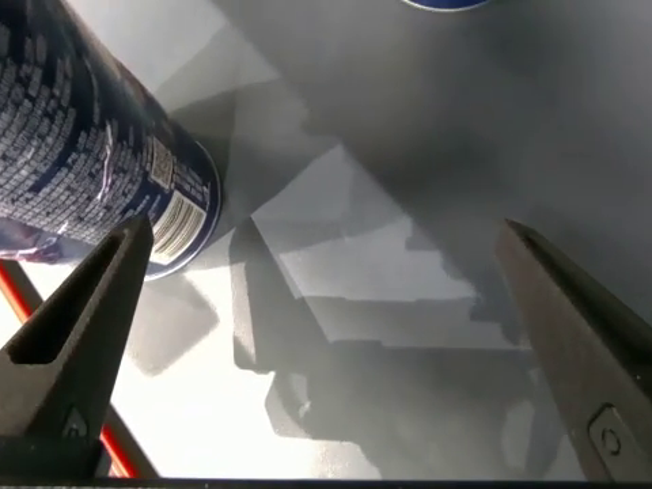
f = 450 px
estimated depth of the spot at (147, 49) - 22 cm
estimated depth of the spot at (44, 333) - 8 cm
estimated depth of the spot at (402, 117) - 20 cm
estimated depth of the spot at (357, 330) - 18 cm
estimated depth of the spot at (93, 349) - 8 cm
